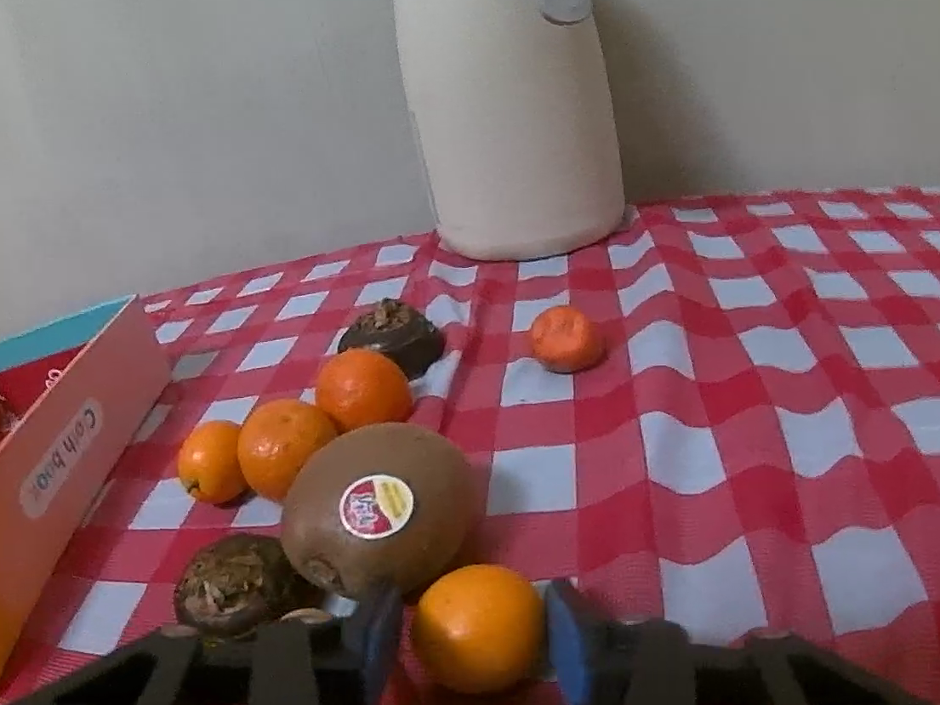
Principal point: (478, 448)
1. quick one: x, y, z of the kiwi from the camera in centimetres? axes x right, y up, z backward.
(-2.3, -1.9, -15.7)
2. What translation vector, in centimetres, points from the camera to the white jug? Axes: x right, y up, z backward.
(1.9, 17.6, -31.5)
